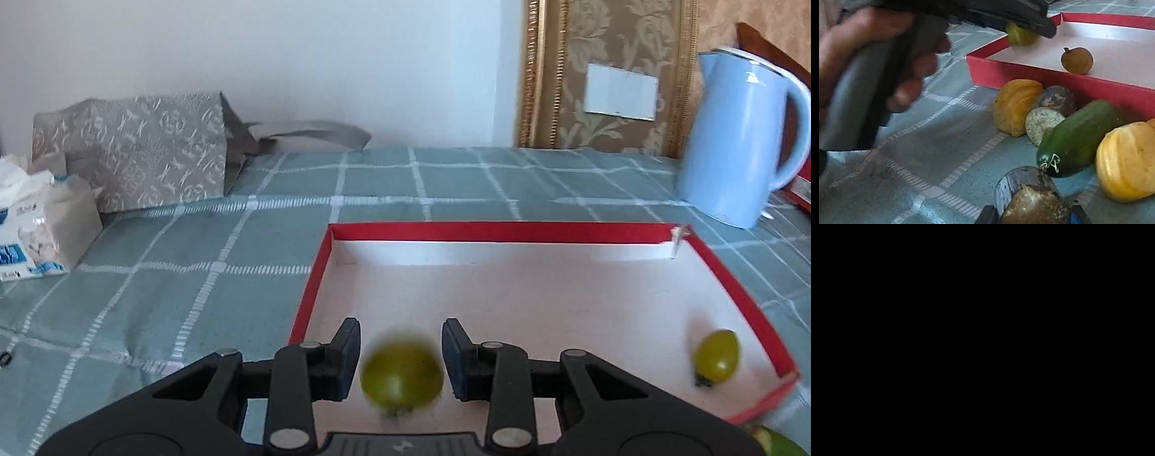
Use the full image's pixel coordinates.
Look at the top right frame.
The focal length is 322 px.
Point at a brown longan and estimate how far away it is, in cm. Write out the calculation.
Pixel: (1077, 59)
Edge pixels: (1060, 61), (1093, 61)
Apparent span = 1093 - 1060 = 33 px
True span ≈ 3.3 cm
Depth = focal length × true span / apparent span = 322 × 3.3 / 33 = 32.2 cm
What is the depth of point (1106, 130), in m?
0.19
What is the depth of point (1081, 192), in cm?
19.0
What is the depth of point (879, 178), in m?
0.23
